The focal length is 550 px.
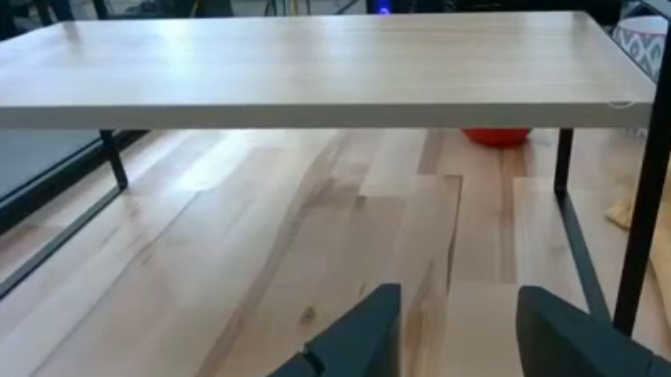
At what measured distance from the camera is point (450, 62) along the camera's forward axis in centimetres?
29.1

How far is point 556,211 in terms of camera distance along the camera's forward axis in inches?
16.33

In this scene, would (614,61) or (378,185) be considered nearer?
(614,61)

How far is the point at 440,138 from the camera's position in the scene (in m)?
0.560

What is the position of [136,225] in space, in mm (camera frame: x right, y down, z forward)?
(-161, 31, 472)

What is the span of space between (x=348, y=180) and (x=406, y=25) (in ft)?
0.543

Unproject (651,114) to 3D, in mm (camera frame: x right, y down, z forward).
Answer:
(133, -32, 214)

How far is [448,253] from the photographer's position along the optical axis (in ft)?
1.268

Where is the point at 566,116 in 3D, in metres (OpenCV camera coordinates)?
(0.099, -0.031, 0.223)

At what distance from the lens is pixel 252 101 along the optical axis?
255 millimetres

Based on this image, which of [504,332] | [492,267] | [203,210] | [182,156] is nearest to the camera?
[504,332]

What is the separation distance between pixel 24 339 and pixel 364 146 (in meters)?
0.329

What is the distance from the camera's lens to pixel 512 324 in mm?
316

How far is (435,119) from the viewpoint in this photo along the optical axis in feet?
0.762

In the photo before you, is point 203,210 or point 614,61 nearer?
point 614,61

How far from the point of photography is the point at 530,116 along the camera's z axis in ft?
0.740

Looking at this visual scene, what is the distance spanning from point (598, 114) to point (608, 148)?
317 millimetres

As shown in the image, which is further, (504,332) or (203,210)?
(203,210)

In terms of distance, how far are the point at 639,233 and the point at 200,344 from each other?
0.842 feet

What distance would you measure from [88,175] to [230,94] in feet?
1.159

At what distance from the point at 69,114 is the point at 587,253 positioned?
325mm

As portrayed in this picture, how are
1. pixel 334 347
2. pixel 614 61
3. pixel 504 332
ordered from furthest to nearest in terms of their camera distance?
pixel 504 332
pixel 614 61
pixel 334 347

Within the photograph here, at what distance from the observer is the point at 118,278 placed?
410 mm
